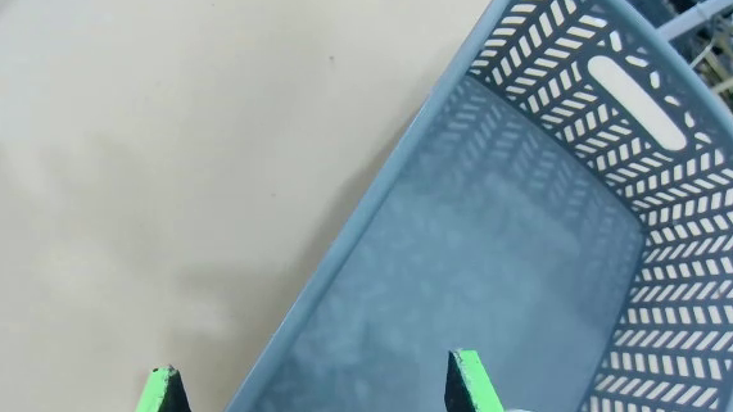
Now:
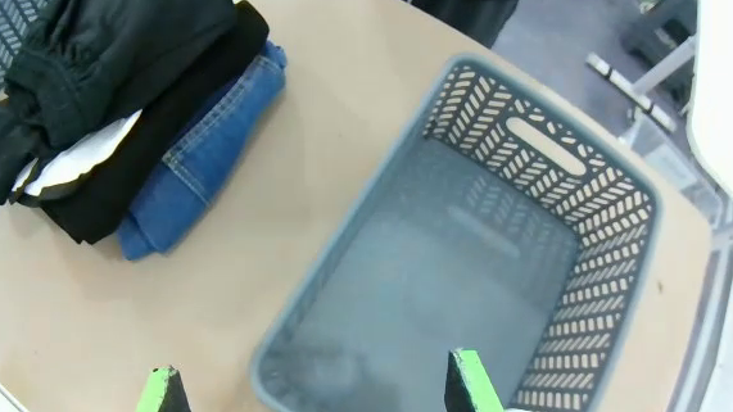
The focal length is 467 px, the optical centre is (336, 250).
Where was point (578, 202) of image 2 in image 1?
[659, 185]
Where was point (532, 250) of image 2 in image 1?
[592, 244]
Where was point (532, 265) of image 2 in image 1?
[592, 264]
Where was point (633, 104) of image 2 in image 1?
hidden
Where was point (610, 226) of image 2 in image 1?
[696, 223]
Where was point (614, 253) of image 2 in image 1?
[704, 263]
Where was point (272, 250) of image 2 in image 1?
[223, 237]
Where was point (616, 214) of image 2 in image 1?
[708, 209]
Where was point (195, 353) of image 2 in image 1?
[109, 396]
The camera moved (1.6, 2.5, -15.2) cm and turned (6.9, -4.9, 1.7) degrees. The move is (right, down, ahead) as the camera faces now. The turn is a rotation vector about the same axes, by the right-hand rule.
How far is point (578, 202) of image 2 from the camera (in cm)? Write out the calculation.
Same point in image 1: (659, 185)
Lens distortion: too large to triangulate
Estimated depth: about 40.6 cm
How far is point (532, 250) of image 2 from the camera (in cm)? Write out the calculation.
Same point in image 1: (592, 244)
Lens distortion: too large to triangulate
Estimated depth: about 43.5 cm
